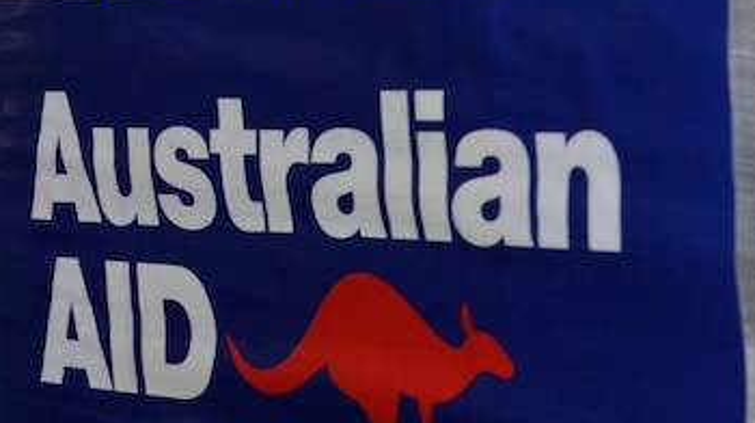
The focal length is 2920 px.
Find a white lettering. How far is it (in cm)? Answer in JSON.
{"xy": [331, 180], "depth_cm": 148.8}
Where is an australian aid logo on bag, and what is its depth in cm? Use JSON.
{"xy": [378, 270], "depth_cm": 148.2}
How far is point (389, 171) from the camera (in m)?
1.469
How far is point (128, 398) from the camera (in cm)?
158.9
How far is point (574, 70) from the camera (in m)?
1.411
